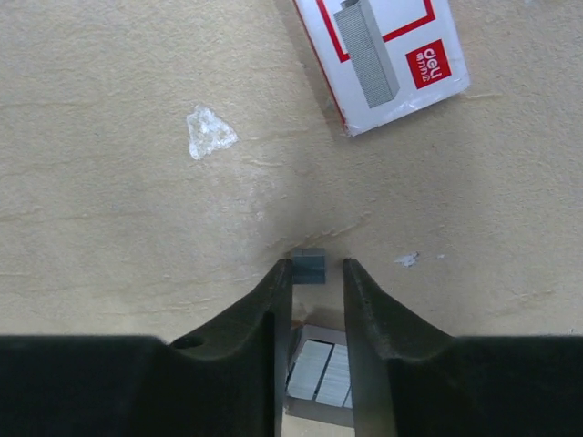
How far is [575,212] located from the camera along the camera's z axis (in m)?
0.134

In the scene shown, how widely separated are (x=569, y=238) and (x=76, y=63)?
18.0 cm

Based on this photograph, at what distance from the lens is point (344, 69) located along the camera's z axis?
10.8cm

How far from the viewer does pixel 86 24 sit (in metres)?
0.124

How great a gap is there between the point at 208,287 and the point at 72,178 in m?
0.062

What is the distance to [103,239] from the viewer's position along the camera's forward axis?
0.508ft

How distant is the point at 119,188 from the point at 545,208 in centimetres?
15.2

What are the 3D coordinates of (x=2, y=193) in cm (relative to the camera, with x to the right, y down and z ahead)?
(-10.4, -0.9, 15.1)

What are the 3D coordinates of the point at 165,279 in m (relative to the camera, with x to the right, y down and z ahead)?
(-0.049, 0.024, 0.160)

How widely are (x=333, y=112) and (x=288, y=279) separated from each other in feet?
0.182

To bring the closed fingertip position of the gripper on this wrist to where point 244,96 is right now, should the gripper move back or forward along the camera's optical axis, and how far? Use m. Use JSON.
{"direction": "back", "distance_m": 0.021}

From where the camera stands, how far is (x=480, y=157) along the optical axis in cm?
12.9

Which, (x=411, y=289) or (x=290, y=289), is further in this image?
(x=411, y=289)

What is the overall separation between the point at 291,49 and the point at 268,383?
95 millimetres

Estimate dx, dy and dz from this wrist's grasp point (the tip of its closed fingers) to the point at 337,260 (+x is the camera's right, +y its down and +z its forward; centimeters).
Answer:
(0.8, -0.2, 0.1)

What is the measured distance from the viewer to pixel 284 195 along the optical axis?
14.1 centimetres

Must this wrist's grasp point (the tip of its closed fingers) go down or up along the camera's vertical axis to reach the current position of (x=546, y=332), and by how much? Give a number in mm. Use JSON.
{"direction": "down", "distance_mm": 30}

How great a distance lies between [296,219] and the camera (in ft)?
0.474

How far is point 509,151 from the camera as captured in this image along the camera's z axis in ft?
0.418

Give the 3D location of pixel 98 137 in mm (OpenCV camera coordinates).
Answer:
(-65, -27, 139)

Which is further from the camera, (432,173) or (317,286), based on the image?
(317,286)

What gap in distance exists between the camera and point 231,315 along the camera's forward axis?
91mm

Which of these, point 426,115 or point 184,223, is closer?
point 426,115

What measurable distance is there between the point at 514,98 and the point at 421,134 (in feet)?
0.101

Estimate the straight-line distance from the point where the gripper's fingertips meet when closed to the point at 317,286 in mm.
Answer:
11
